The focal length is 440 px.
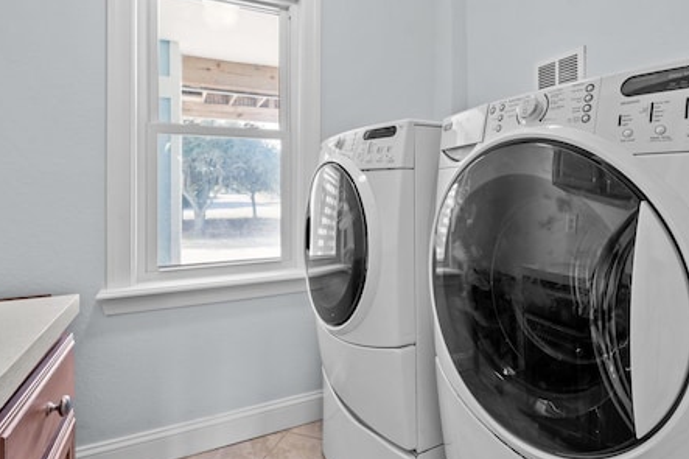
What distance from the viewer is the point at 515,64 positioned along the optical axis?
1.90m

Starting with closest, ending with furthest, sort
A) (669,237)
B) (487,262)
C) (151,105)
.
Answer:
(669,237) < (487,262) < (151,105)

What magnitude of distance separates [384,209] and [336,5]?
53.2 inches

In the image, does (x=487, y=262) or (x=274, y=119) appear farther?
(x=274, y=119)

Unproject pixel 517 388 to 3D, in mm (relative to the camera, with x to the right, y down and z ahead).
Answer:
(330, 298, 849)

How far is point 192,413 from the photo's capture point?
197cm

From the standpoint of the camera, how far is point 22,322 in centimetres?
92

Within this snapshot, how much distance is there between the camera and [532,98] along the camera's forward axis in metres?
0.80

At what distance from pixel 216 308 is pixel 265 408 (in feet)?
1.65

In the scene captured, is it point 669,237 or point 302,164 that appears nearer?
point 669,237

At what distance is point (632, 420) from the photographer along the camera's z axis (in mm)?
651

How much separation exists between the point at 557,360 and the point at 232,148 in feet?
5.44

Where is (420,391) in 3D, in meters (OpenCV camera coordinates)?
(0.21, 0.43, 1.22)

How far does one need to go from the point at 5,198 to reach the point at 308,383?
4.63ft

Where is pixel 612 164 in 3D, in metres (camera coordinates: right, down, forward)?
(0.41, -0.10, 0.64)

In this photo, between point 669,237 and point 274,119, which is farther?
point 274,119

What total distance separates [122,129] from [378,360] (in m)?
1.31

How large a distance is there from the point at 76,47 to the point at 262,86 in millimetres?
733

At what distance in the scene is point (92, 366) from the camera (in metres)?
1.80

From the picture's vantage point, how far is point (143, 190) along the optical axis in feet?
6.21

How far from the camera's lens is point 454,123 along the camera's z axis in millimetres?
1027

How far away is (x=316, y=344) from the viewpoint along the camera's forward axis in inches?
84.8

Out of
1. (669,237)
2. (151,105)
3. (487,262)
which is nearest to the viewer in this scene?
(669,237)
